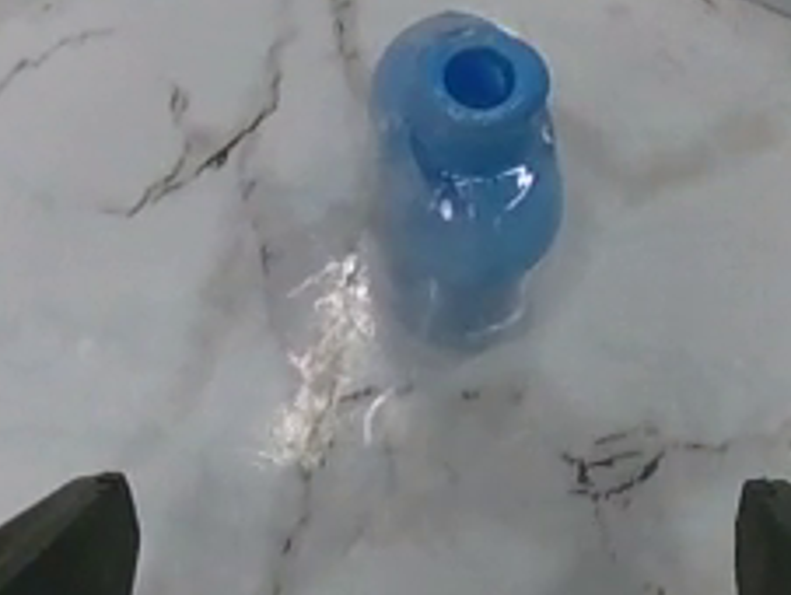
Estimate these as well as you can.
From the camera, how far is the blue nail-polish bottle?
=> 14.4cm.
Please work out how wide the blue nail-polish bottle is.
=> 2.0cm.
